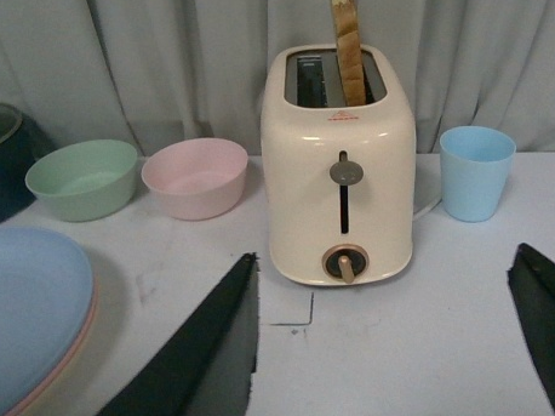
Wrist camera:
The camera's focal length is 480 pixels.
- If the hand keeps moving straight where it points, how far until the fingertips are level with the cream toaster seen at (338, 161)?
- 0.225 meters
